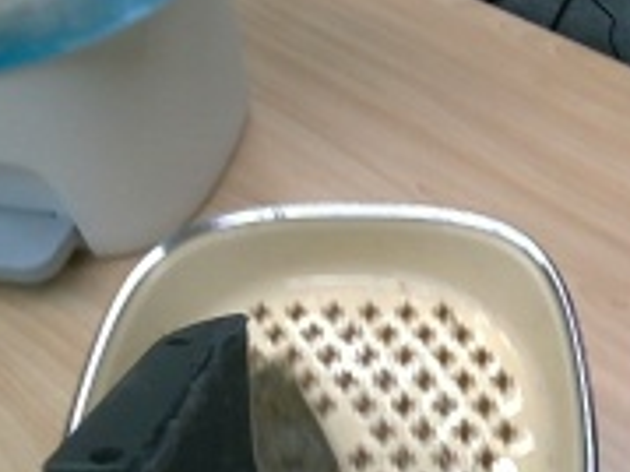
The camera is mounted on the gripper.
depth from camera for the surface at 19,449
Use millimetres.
About 364 millimetres

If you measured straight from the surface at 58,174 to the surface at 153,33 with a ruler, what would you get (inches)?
About 3.2 inches

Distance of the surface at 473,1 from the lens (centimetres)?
About 58.1 centimetres

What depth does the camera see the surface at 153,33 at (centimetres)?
About 37.0 centimetres

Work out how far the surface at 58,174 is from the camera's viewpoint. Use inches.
About 15.4 inches

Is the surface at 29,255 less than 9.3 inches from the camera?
No

